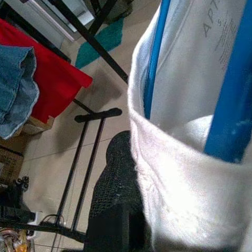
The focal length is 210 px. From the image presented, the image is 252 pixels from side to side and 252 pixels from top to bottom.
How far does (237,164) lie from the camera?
65mm

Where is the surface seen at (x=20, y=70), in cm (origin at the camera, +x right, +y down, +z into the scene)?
(-38.5, -20.2, 76.7)

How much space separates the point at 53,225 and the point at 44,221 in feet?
0.472

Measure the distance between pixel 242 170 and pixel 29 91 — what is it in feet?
2.955

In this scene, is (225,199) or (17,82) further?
(17,82)

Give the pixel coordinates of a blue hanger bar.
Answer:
(240, 78)

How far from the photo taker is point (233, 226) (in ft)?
0.220

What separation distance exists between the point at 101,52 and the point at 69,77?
221 mm

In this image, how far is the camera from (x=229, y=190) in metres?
0.065

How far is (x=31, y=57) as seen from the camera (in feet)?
2.627

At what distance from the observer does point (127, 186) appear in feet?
0.199

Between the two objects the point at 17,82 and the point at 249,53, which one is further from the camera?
the point at 17,82

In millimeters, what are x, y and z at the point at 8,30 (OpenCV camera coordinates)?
(-428, -346, 763)

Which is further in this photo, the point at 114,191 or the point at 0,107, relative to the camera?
the point at 0,107

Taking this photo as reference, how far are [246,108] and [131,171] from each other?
0.039 metres

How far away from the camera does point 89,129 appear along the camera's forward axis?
127.5cm

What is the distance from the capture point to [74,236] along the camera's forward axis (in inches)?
37.65

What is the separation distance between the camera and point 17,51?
73.8cm
